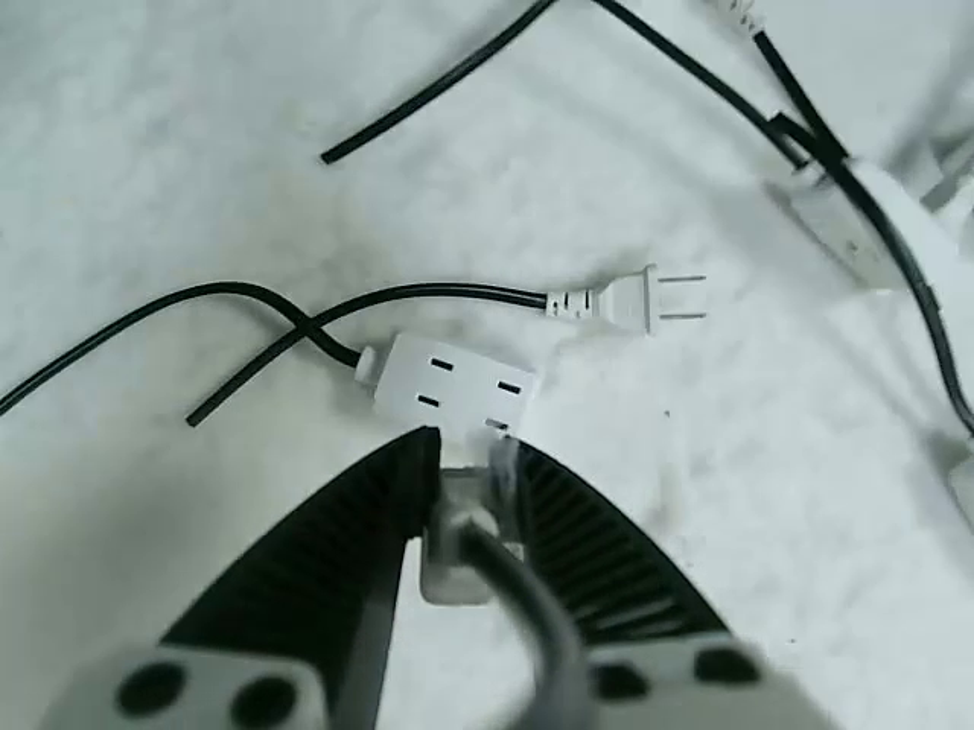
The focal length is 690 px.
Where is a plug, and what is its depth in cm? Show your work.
Location: (641, 300)
Edge pixels: (621, 278), (636, 332)
Span in pixels = sqrt((636 - 621)^2 + (332 - 278)^2) = 56 px
Actual span: about 1.9 cm
Distance from the camera = focal length * actual span / span in pixels = 690 * 1.9 / 56 = 23.4 cm
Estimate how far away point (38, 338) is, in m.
0.224
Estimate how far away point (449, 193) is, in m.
0.251
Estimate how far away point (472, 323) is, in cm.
23.9
